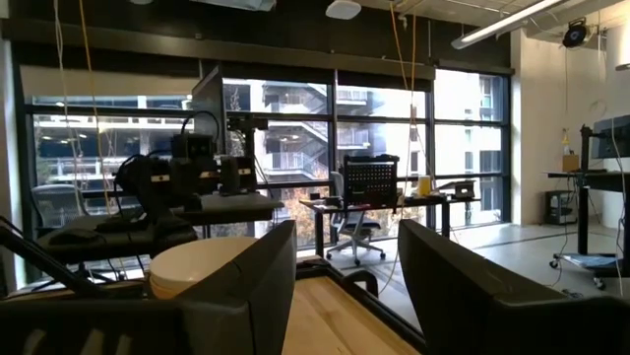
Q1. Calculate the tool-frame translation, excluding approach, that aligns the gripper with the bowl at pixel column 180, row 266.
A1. You'd move 0.194 m left and 0.198 m down.

